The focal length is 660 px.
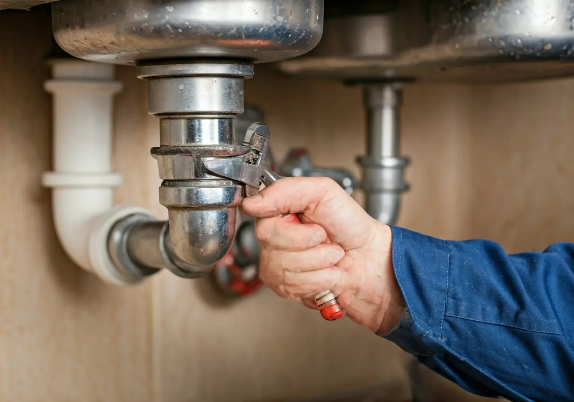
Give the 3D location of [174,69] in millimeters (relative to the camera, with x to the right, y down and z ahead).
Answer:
(-74, -86, 438)

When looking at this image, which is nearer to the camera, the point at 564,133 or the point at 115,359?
the point at 115,359

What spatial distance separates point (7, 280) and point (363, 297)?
1.24 feet

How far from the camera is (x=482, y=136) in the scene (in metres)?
1.13

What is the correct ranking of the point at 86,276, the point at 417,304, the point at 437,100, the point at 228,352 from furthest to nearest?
the point at 437,100 > the point at 228,352 > the point at 86,276 > the point at 417,304

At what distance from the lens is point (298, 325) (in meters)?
0.98

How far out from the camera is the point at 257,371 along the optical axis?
934mm

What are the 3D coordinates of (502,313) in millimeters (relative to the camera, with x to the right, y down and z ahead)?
(172, 90, 533)

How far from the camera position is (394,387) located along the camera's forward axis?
110cm

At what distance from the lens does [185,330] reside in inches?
33.6

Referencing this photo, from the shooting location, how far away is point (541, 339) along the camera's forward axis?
52 cm

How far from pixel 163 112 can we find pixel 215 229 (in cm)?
9

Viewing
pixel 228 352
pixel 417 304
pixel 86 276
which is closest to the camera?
pixel 417 304

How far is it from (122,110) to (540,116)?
64cm

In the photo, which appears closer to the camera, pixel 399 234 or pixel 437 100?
pixel 399 234

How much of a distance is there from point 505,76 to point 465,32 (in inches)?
5.0

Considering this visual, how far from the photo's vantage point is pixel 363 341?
3.50ft

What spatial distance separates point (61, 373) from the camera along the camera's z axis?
75cm

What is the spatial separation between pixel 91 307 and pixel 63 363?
2.7 inches

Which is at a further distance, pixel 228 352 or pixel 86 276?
pixel 228 352

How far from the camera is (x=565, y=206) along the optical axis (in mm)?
1014

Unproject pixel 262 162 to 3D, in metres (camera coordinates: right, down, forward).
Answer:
(-0.02, -0.03, 0.49)

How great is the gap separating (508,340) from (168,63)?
0.34 metres
